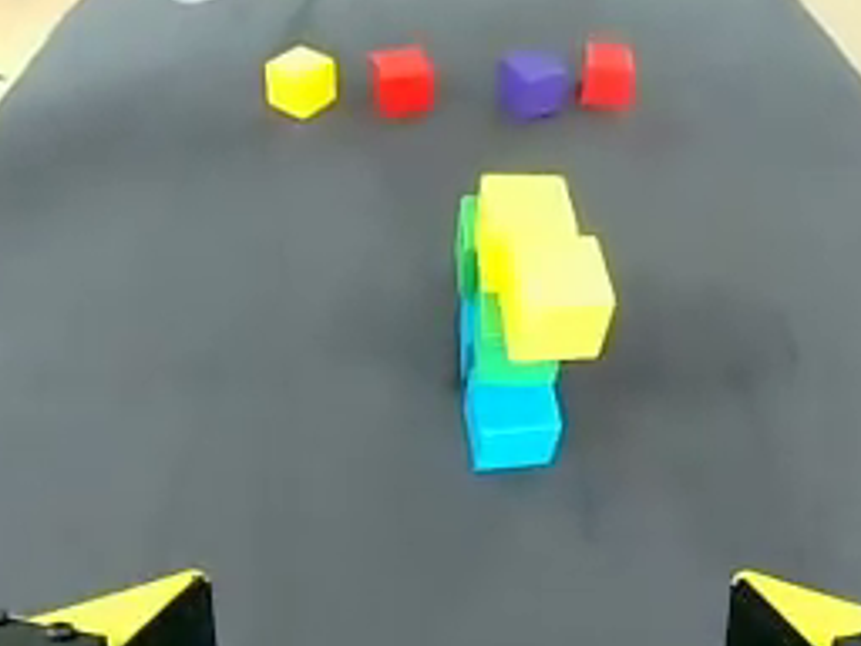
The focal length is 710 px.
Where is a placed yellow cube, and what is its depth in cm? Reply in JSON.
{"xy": [516, 206], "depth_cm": 23.9}
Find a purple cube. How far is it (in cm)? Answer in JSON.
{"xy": [529, 75], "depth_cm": 40.1}
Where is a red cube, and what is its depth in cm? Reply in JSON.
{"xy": [401, 72], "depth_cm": 39.5}
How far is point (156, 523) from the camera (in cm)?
24.5
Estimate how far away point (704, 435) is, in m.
0.290
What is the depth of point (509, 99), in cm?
42.1
